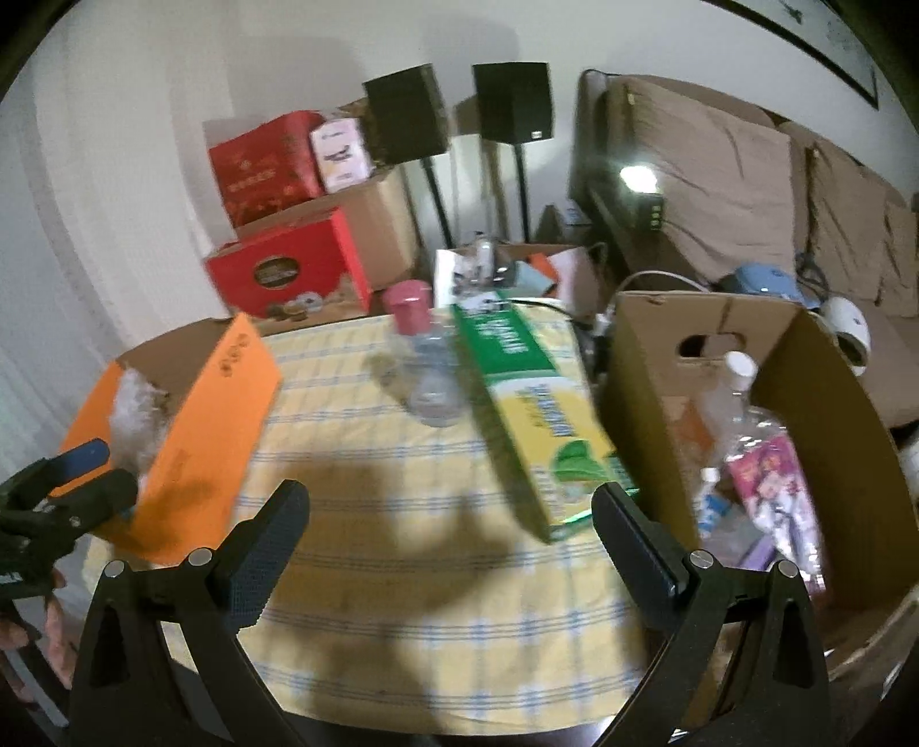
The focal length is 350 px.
Does the part of the cardboard box at <218, 372> fall inside the left half of the frame?
yes
If the cardboard box at <218, 372> were nudged toward the picture's centre line, which way would it travel, left or right?
right
